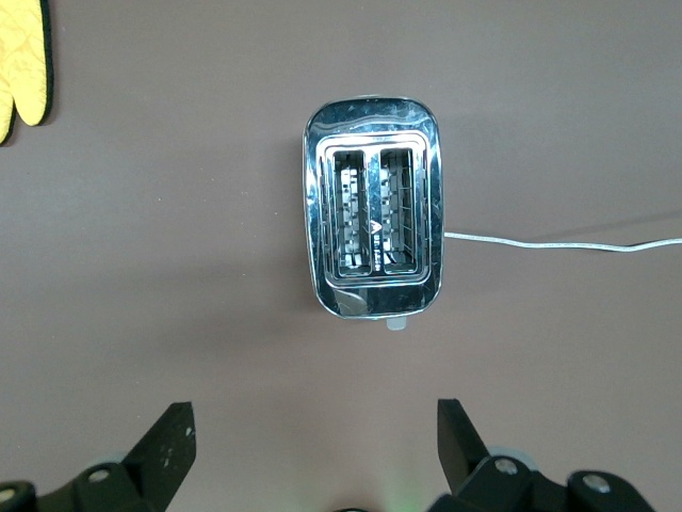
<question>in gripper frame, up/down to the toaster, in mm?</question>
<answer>up 79</answer>
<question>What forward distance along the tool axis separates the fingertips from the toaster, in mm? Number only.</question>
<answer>307</answer>
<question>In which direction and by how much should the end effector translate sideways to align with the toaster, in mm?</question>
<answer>right 45</answer>
